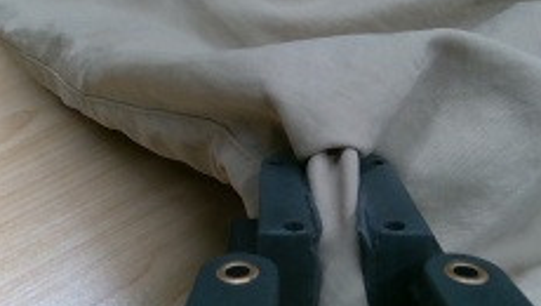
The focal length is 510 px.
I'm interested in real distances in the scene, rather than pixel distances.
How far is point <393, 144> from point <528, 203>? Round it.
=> 4 cm
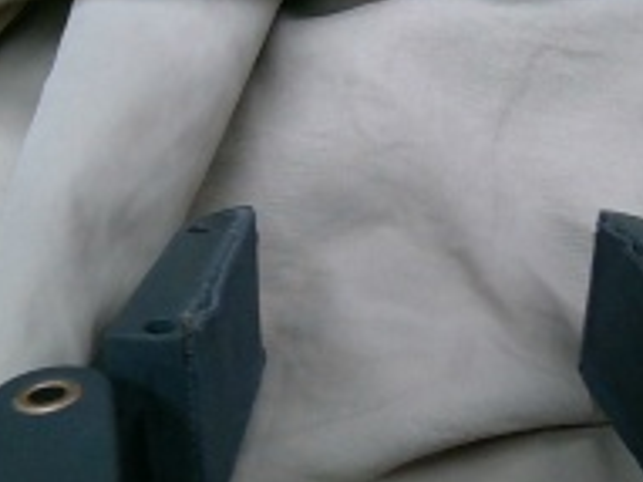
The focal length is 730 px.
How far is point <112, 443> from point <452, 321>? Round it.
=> 5 cm
